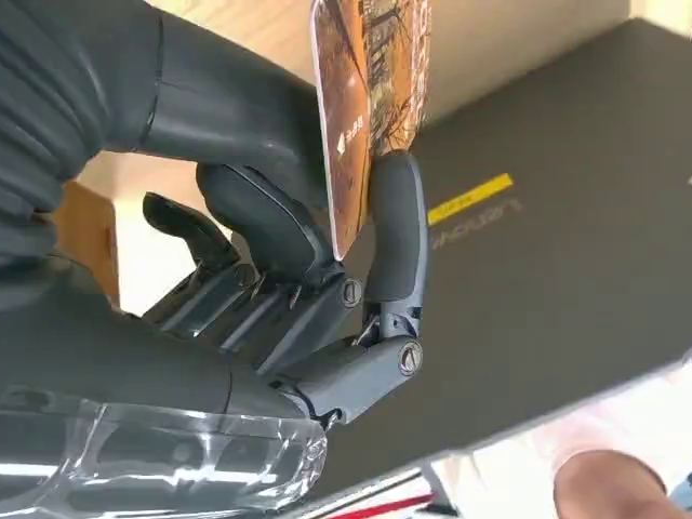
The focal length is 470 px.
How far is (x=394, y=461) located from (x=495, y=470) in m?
0.59

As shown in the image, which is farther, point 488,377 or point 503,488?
point 503,488

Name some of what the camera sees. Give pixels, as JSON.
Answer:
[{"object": "card", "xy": [363, 97]}]

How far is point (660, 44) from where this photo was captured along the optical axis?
0.30 meters

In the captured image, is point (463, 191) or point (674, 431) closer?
point (463, 191)

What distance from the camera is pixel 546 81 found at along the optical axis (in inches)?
13.16

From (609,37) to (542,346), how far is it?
0.27m

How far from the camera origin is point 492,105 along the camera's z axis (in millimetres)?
346

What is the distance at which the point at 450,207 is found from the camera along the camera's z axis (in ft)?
0.95

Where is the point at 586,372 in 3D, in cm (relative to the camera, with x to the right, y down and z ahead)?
(9.7, 4.6, 18.1)

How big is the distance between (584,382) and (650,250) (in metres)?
0.07

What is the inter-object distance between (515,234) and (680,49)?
17.9 centimetres

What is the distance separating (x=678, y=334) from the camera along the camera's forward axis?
173 millimetres

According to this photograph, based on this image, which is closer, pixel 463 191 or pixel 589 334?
pixel 589 334

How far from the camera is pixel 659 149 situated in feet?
0.79

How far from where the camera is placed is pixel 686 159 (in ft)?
0.75

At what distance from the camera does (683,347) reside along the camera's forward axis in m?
0.17

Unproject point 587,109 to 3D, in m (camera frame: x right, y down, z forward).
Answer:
(0.156, -0.097, 0.291)
